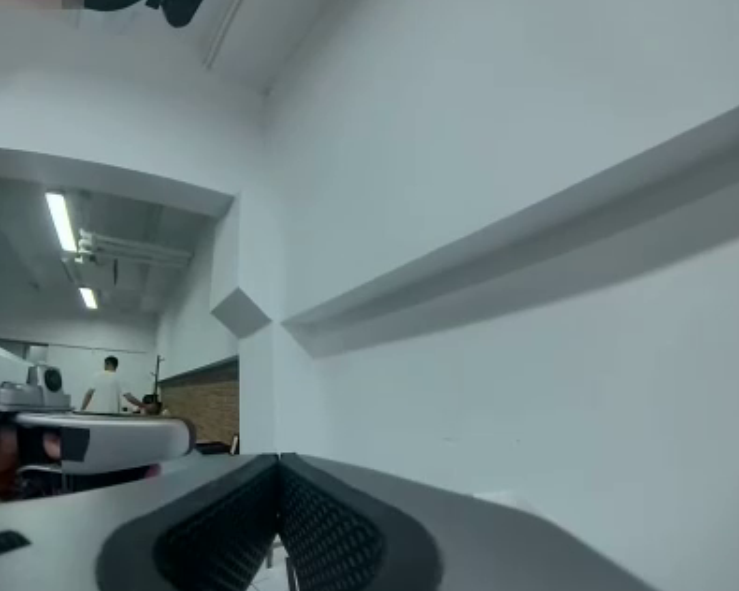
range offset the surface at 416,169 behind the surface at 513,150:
18.4 cm
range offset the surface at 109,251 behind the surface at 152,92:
134.2 cm
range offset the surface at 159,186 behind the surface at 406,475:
31.0 cm
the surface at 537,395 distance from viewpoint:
60.0 cm
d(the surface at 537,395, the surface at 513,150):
51.0 cm
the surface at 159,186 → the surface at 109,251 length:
254.2 cm
